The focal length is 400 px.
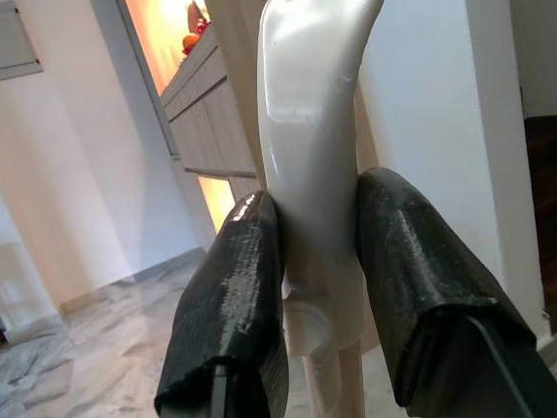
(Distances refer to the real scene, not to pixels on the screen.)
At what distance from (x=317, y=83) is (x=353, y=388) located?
80 millimetres

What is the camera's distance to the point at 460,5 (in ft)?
2.94

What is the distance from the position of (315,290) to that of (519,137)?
1.08 metres

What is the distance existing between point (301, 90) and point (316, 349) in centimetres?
6.2

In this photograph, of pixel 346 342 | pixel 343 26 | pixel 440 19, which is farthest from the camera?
pixel 440 19

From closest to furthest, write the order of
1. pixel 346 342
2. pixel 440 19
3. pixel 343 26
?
pixel 343 26, pixel 346 342, pixel 440 19

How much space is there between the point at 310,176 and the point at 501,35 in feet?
3.42

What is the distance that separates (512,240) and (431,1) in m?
0.64

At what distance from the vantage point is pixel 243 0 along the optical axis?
1120 millimetres

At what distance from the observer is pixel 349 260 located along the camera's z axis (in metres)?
0.09

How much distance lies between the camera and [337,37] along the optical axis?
0.264ft

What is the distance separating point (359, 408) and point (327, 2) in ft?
0.34

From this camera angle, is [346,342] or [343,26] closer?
[343,26]

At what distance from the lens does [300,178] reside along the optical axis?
8.5cm

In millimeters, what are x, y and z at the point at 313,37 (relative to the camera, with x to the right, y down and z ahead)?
(7, -36, 82)

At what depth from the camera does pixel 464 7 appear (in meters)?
0.89

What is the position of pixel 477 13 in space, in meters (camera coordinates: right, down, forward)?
(0.453, -0.445, 0.895)

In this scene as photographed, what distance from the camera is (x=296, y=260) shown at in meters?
0.09

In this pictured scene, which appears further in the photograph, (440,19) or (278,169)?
(440,19)

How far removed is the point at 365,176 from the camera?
0.297 ft

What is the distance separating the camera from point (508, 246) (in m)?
1.04

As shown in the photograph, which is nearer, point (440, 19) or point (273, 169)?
point (273, 169)

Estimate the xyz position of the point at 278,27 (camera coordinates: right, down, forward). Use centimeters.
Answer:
(0.0, -4.0, 8.6)
